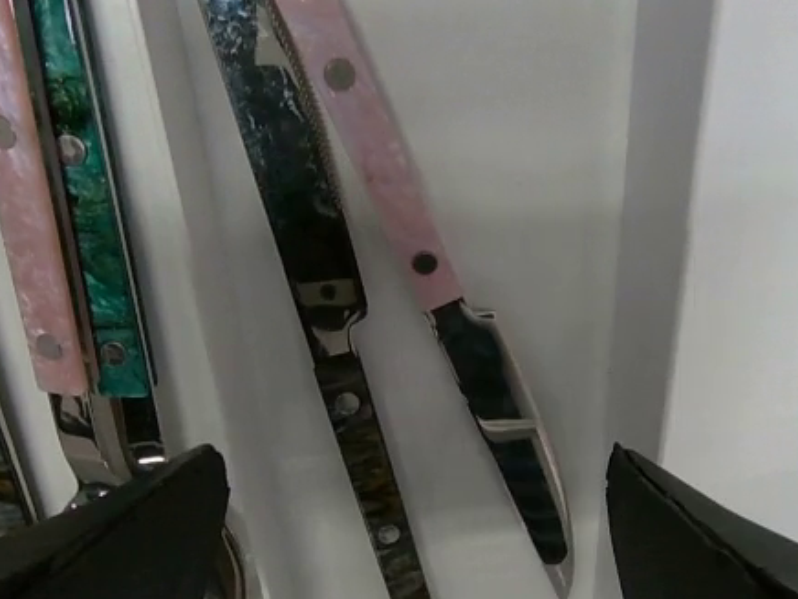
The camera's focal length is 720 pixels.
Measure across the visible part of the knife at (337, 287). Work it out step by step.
Real span ~ 1.7 cm
Edge pixels: (293, 301), (361, 280)
Span in the image = sqrt((361 - 293)**2 + (301 - 280)**2) = 71 px
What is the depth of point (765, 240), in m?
0.194
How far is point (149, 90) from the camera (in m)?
0.151
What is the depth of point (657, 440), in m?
0.216
